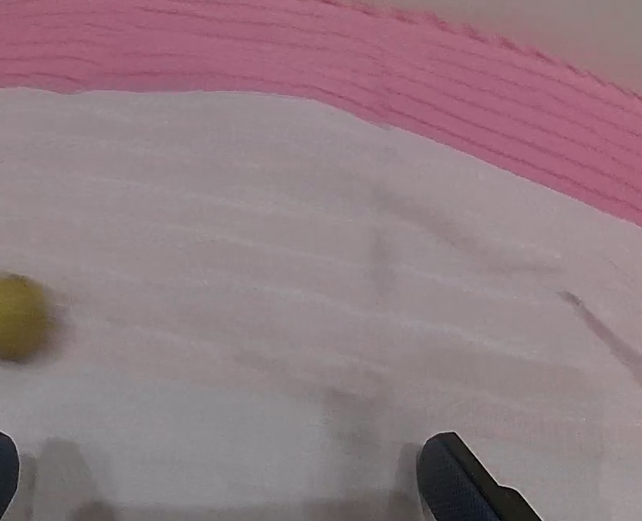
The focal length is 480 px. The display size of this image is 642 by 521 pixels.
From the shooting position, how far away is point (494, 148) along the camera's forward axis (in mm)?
218

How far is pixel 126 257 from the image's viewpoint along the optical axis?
0.477 ft

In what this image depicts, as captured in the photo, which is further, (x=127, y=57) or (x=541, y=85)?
(x=541, y=85)

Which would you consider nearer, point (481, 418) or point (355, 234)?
point (481, 418)

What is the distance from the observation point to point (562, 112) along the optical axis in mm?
257

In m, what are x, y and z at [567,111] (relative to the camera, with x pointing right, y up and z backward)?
(0.158, 0.093, -0.259)

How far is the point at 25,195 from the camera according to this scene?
0.155 metres

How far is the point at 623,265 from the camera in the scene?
0.190 meters

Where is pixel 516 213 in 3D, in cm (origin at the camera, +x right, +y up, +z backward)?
(8.3, 2.0, -18.7)

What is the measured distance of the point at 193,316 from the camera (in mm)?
137

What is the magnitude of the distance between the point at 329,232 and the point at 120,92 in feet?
0.399

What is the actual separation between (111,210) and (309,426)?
0.101 metres

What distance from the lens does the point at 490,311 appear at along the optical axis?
6.03 inches

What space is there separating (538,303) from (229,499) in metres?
0.121

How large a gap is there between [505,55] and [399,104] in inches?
4.88

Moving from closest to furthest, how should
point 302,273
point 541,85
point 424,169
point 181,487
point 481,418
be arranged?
1. point 181,487
2. point 481,418
3. point 302,273
4. point 424,169
5. point 541,85

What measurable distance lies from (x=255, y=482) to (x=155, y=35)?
0.235 meters

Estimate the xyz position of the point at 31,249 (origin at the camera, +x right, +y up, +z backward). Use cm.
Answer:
(-9.8, 0.5, -14.1)

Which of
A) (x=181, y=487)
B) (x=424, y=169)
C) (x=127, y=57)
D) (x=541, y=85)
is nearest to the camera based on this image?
(x=181, y=487)

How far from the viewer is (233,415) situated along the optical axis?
0.398ft

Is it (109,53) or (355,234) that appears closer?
(355,234)

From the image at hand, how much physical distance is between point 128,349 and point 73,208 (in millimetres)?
63

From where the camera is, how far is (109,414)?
0.376ft
